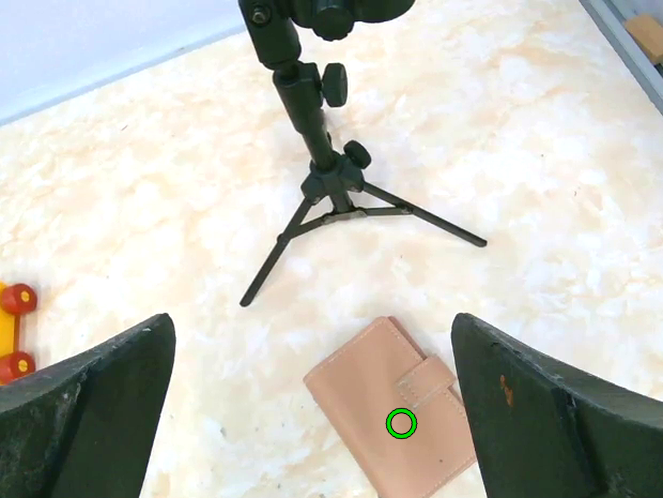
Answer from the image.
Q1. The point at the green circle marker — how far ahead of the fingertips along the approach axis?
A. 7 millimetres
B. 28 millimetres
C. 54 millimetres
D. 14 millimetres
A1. B

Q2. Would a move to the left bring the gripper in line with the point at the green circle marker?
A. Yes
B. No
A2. B

